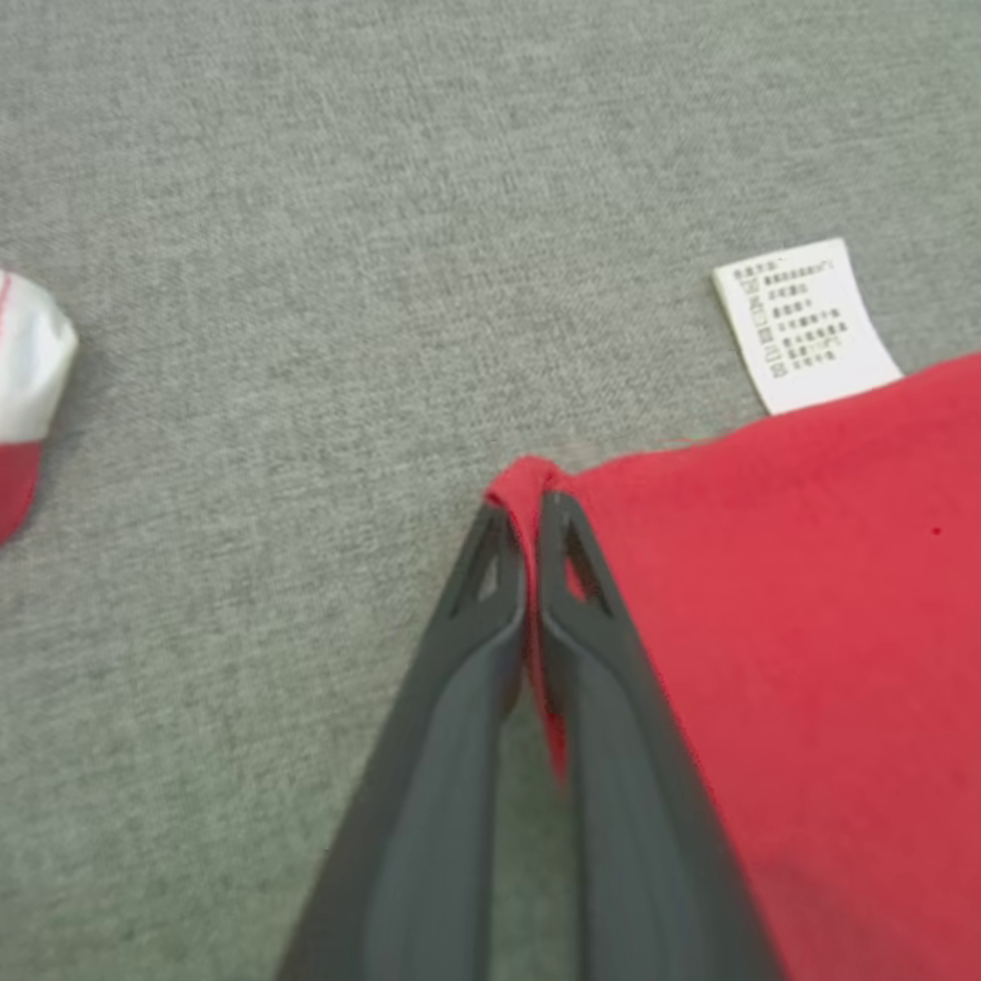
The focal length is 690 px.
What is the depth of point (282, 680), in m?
0.098
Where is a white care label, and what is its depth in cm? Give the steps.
Location: (804, 326)
Endpoints: (778, 251), (834, 398)
Apparent size = sqrt((834 - 778)**2 + (398 - 251)**2) = 157 px
True size ~ 3.0 cm
Depth = focal length * true size / apparent size = 690 * 3.0 / 157 = 13.2 cm
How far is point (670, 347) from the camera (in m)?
0.120
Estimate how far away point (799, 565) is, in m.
0.111
